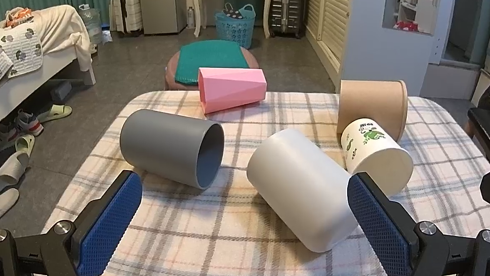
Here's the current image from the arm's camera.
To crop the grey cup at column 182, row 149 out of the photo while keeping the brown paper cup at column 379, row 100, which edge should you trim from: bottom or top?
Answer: bottom
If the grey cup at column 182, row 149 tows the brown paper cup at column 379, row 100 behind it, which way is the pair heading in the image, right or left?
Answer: left
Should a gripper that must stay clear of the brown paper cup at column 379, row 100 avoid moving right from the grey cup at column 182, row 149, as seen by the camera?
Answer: yes
